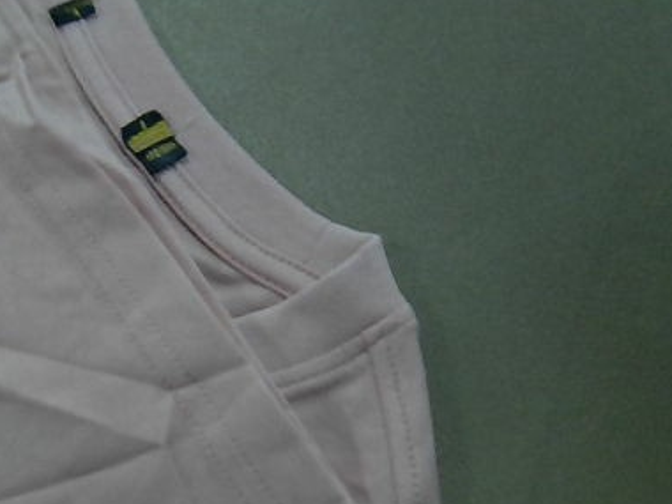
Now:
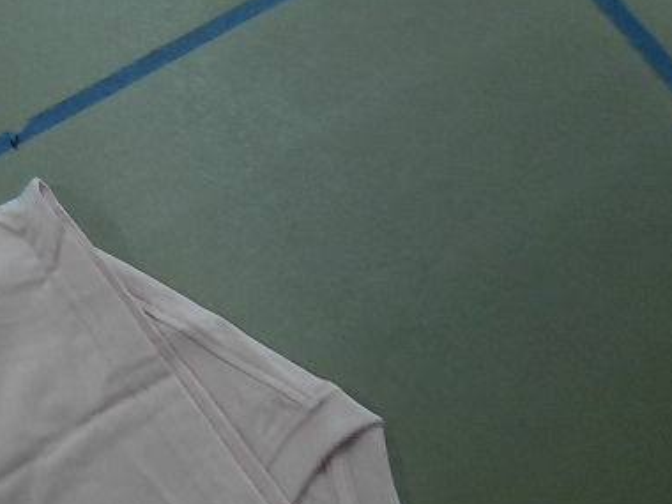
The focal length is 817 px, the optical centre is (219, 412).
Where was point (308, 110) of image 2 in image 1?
out of view
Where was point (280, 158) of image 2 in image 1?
out of view
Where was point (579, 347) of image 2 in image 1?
out of view
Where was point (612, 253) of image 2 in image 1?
out of view
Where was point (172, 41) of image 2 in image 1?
out of view
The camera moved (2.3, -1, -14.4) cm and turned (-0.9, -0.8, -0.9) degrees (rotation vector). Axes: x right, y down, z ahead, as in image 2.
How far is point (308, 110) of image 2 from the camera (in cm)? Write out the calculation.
In image 1: out of view, so can't triangulate
Depth ≈ 37.1 cm
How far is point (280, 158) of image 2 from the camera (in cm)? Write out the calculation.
In image 1: out of view, so can't triangulate
Depth ≈ 36.6 cm
